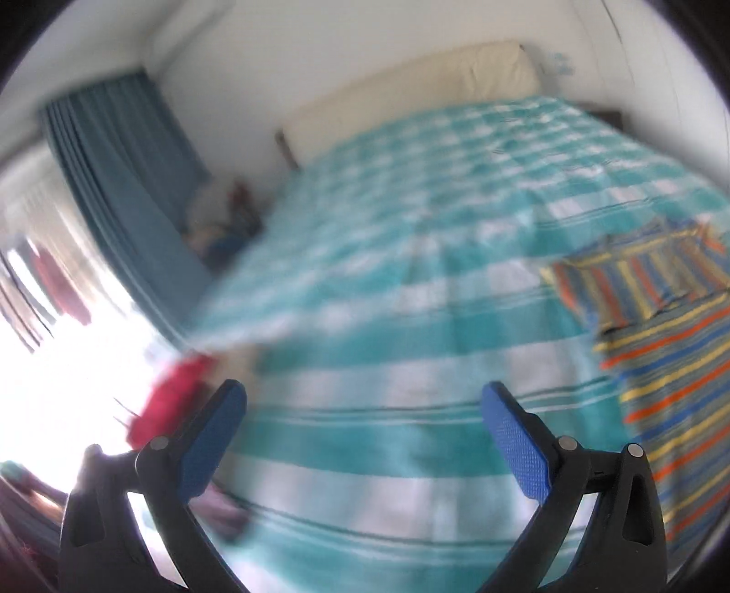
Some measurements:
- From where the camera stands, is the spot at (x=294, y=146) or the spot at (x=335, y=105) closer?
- The spot at (x=335, y=105), it seems.
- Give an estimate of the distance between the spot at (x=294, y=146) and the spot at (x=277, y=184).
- 0.40 m or so.
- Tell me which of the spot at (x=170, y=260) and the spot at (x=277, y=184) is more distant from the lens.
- The spot at (x=277, y=184) is further.
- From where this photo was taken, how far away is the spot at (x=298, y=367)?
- 0.51 m.
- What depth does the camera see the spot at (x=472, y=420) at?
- 0.29 m.
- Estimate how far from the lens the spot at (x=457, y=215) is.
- Roughly 0.66 m.
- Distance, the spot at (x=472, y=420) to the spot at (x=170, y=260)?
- Around 1.82 m, point to point.
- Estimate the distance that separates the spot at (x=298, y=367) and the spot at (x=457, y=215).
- Close to 0.52 m.
